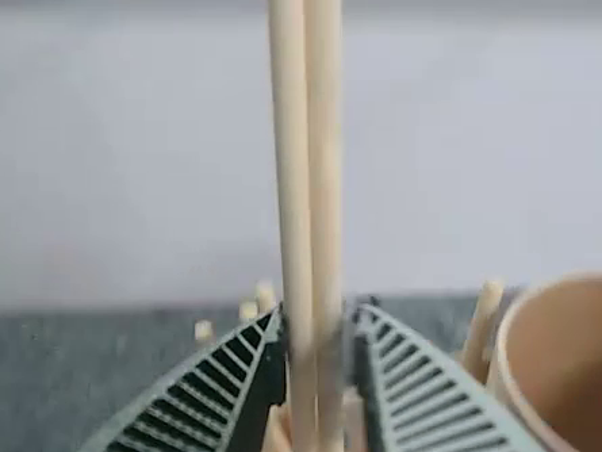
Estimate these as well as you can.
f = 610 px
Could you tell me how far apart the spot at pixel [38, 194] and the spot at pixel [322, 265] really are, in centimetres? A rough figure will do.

Around 30 centimetres

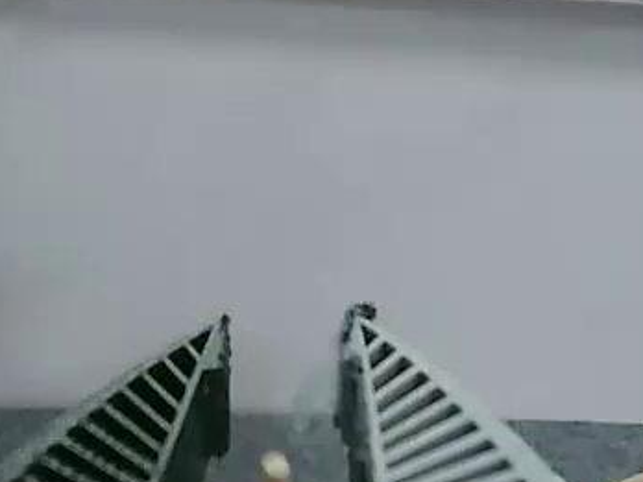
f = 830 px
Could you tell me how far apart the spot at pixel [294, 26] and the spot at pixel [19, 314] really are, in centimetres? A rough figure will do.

Around 20 centimetres

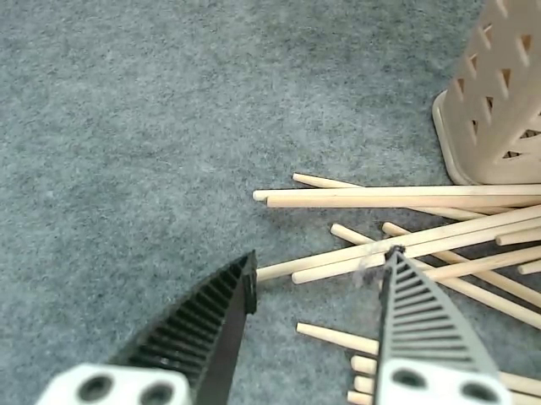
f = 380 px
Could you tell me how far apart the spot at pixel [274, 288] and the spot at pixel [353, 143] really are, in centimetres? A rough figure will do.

Around 9 centimetres

